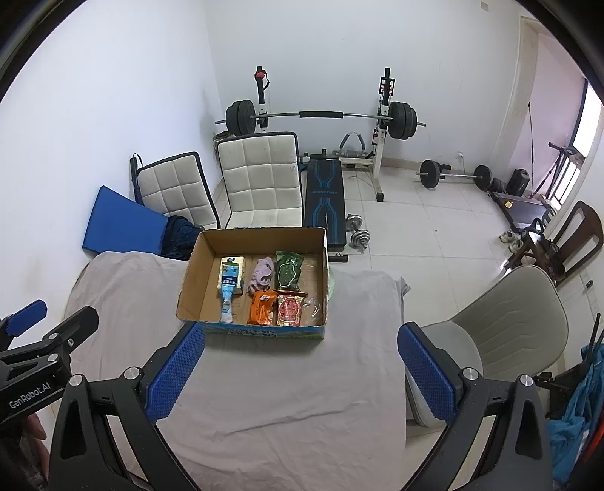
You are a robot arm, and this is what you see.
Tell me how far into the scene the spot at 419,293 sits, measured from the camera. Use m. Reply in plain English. I'd say 1.32 meters.
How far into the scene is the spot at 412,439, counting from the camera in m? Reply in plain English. Estimated at 0.79 meters.
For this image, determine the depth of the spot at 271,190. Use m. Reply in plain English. Estimated at 1.15 meters.
